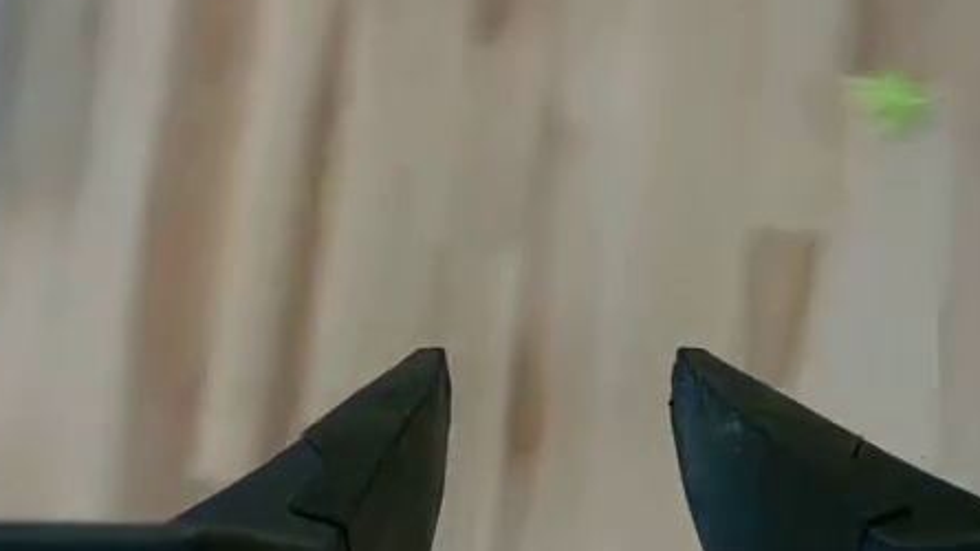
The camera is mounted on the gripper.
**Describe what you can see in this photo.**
Two dark gripper fingers reach in from the bottom of the view over a light wooden surface with brown streaks. A small, blurry bright green object lies on the surface toward the upper right. Nothing is held between the fingers.

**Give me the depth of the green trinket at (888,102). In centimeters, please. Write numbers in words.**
Thirty centimetres

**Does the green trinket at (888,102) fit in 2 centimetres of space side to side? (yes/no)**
No

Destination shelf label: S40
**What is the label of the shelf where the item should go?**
The item should go to the shelf labelled S40.

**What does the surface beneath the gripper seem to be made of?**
It seems to be made of wood, in strips of lighter and darker tones.

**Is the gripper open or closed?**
The gripper is open, with a clear gap between its two fingers.

